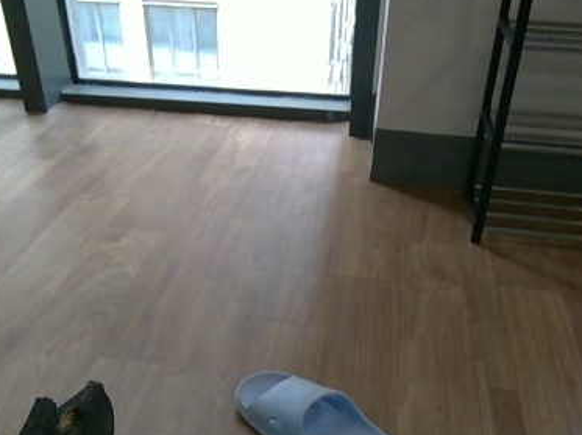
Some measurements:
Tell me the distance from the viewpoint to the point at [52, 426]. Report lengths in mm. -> 83
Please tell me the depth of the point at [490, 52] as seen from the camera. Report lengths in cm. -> 117.9
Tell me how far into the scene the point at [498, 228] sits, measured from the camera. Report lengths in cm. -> 110.6
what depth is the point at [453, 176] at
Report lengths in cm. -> 128.4
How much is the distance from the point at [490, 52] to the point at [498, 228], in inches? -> 13.2
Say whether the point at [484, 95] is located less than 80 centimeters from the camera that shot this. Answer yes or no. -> no
